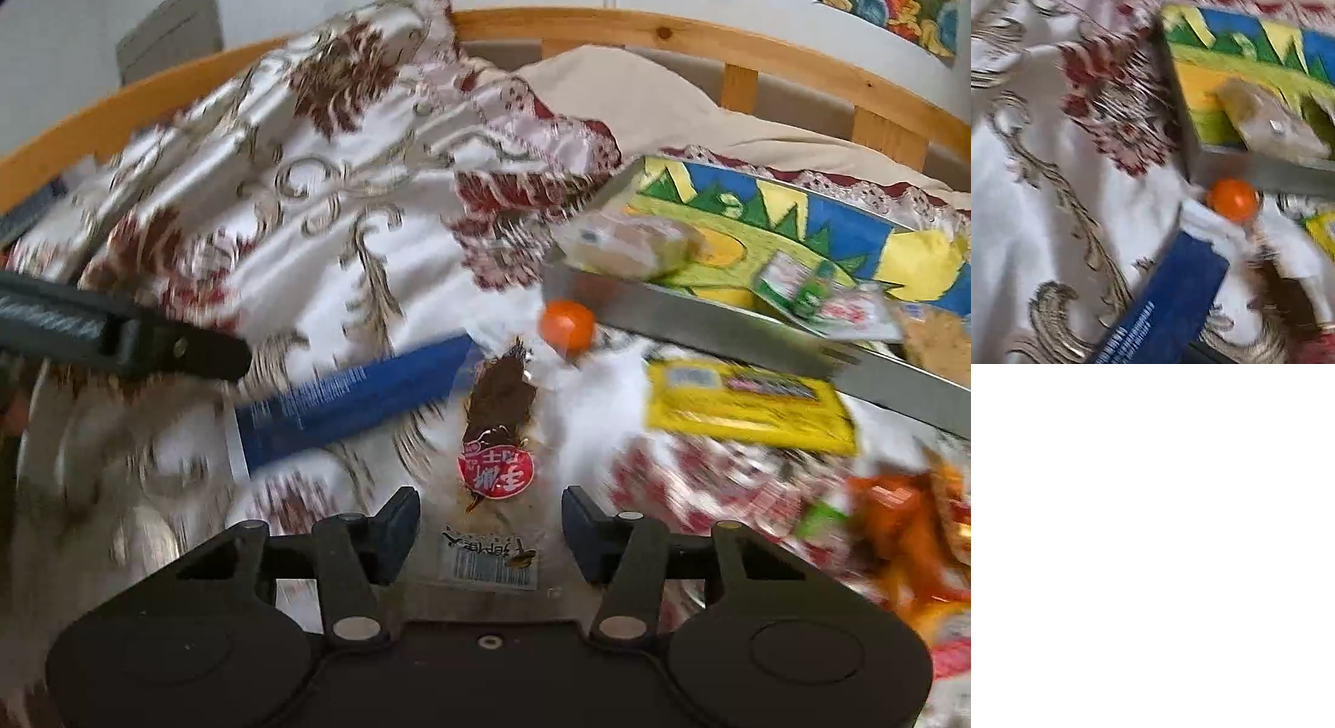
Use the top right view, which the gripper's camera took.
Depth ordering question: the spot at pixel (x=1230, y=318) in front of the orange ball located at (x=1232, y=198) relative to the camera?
Yep.
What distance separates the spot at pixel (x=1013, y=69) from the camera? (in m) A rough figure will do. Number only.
0.28
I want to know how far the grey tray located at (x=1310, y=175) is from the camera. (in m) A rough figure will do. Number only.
0.32
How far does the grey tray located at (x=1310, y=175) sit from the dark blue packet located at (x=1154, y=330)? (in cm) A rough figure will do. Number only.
18
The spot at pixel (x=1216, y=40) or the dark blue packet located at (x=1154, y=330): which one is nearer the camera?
dark blue packet located at (x=1154, y=330)
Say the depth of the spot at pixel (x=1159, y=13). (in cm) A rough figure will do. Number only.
49
